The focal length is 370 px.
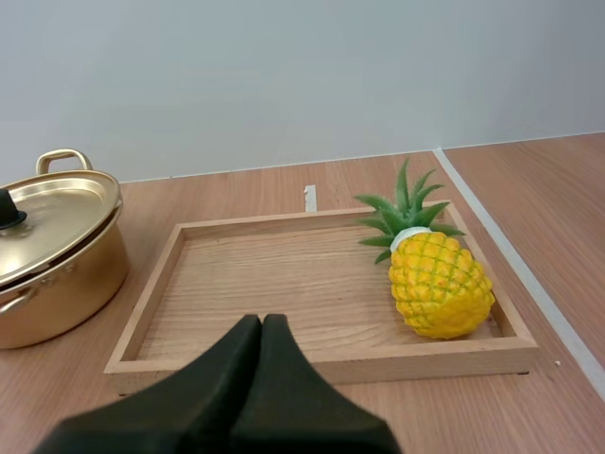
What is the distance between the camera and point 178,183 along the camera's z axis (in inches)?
18.77

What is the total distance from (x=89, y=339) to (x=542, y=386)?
313 millimetres

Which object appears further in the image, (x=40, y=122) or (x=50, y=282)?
(x=40, y=122)

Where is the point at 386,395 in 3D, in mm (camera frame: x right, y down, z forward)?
(49, 99, 219)

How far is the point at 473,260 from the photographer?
0.215m

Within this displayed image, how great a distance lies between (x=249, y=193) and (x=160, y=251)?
0.404 feet

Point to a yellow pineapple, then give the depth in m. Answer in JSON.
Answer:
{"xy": [440, 285], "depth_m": 0.205}

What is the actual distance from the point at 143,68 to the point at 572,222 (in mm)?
460

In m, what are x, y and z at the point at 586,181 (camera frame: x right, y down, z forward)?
(0.291, -0.051, 0.374)

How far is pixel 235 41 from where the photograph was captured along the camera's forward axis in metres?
0.386

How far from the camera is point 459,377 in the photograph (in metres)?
0.223

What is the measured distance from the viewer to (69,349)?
273 mm

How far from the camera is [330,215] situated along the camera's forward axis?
1.106 feet

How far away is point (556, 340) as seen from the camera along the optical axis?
0.235 meters

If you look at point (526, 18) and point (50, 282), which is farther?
point (526, 18)

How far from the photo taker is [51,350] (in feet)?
0.900

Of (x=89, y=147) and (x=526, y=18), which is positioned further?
(x=89, y=147)
